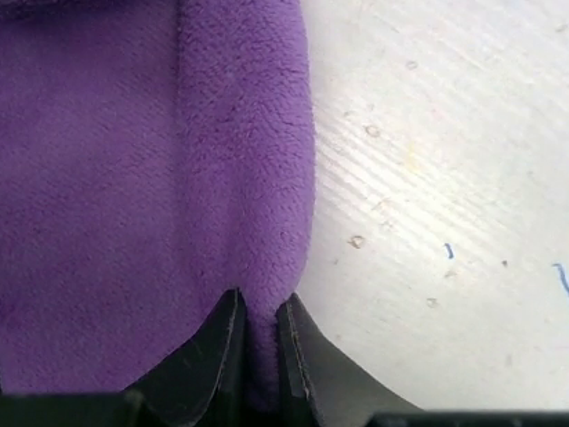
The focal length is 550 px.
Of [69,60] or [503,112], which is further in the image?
[503,112]

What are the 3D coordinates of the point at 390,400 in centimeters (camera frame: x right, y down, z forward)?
(1.6, 2.8, 7.9)

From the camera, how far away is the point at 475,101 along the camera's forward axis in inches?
7.08

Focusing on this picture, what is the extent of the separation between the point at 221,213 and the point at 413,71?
0.261 feet

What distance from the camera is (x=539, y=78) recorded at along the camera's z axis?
182 millimetres

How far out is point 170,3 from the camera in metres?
0.159

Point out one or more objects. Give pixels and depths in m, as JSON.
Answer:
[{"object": "purple towel", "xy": [90, 149], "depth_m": 0.161}]

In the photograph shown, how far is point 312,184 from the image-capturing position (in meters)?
0.148

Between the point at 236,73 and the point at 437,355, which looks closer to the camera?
the point at 236,73

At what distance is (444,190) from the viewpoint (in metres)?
0.178

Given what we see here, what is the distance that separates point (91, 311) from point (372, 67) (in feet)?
0.382

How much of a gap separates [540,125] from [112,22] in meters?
0.139

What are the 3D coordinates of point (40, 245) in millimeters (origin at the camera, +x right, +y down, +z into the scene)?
(-74, 10, 161)

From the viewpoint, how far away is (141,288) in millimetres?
162

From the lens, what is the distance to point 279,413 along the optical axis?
0.130 m

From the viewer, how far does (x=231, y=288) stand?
0.144 m

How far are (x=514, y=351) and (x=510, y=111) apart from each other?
79 mm
